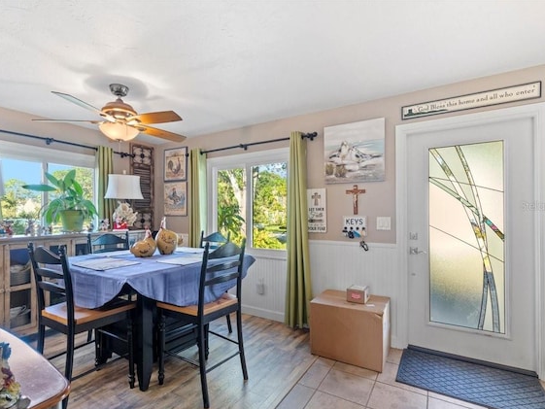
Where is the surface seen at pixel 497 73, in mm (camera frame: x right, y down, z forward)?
(1794, -1047, 2509)

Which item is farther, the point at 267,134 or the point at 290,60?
the point at 267,134

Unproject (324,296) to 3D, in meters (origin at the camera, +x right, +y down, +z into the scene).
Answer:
(0.50, 0.88, 2.91)

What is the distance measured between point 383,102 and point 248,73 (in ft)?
4.59

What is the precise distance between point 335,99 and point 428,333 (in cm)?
235

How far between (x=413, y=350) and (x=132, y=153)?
418 cm

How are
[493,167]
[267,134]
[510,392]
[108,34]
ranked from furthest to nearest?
[267,134], [493,167], [510,392], [108,34]

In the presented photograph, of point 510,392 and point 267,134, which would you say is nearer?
point 510,392

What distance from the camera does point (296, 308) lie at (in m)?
3.31

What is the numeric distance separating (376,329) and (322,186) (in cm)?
151

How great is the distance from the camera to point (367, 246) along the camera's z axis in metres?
3.04

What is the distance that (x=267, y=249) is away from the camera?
3734 millimetres

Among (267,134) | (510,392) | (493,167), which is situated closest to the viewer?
(510,392)

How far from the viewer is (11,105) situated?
2964 millimetres

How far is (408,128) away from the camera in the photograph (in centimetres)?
287

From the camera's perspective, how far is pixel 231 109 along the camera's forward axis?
3.23 m

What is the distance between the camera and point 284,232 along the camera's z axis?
3.63 meters

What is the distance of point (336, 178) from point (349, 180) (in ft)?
0.44

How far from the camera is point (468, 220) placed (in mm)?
2706

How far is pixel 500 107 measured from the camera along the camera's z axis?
8.26 feet

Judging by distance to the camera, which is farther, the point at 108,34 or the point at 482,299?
the point at 482,299

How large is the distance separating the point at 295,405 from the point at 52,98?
11.0 ft

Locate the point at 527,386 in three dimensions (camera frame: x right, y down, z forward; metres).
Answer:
(1.85, 1.33, 2.30)
